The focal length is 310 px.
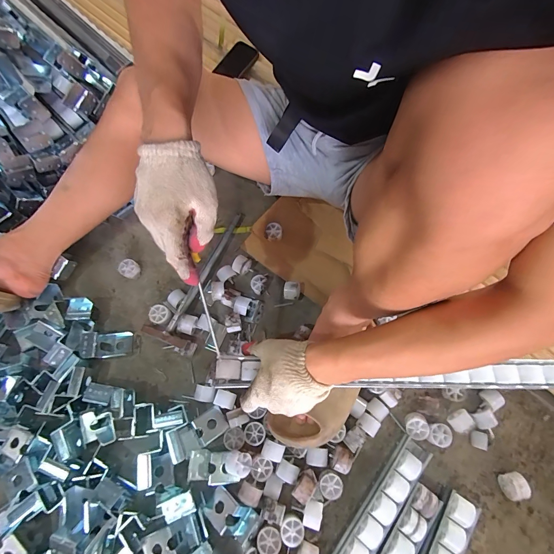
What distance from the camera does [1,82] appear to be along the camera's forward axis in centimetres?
48.9

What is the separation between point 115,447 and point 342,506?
386 millimetres

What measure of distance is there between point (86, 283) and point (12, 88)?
13.72 inches

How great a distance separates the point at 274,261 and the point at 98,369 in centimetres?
38.8

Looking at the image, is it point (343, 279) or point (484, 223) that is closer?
point (484, 223)

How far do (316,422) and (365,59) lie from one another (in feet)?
1.459

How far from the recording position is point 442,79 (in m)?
0.171

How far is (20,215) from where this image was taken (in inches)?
24.34

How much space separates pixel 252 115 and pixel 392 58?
440 millimetres

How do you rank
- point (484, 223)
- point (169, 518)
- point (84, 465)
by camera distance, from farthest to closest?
point (84, 465)
point (169, 518)
point (484, 223)

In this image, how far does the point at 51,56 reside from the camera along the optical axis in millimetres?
552

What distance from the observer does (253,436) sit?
0.507 metres

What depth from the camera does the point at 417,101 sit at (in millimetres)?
189

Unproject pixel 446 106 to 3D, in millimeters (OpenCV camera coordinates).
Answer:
(93, -94, 170)

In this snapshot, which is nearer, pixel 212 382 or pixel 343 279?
pixel 212 382

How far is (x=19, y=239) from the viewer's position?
557mm

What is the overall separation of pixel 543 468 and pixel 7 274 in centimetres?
96.3

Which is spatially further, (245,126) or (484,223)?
(245,126)

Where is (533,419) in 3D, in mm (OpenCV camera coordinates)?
(436, 242, 527)

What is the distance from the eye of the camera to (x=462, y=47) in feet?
0.492

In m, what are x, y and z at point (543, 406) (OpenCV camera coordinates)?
(0.462, 0.224, 0.537)

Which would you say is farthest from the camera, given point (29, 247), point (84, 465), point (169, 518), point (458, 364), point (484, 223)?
point (29, 247)

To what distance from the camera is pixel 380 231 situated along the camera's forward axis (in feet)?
0.892
